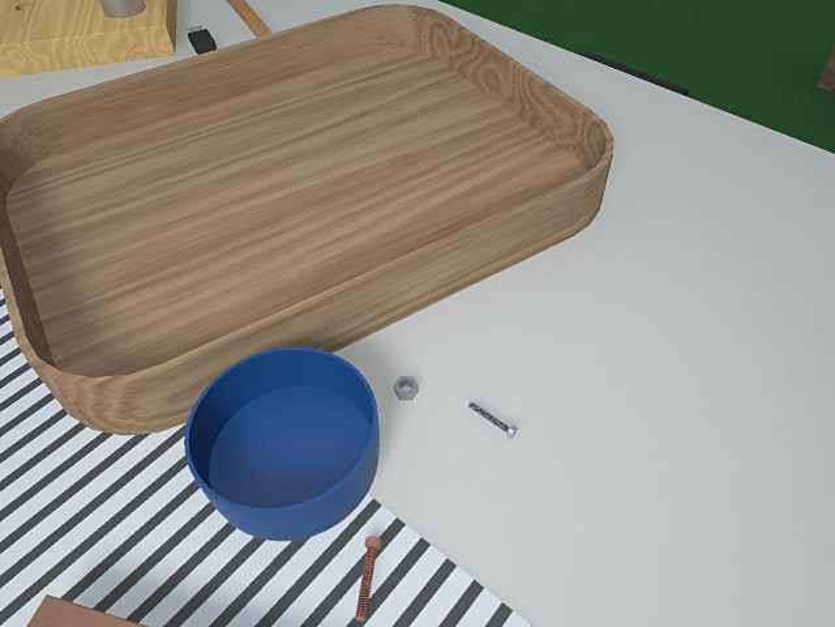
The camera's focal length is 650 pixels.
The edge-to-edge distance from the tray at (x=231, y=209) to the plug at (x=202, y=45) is 2.9 in.
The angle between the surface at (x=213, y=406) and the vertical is 2°.
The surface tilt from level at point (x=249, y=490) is 0°.
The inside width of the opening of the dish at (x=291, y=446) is 2.8 in.
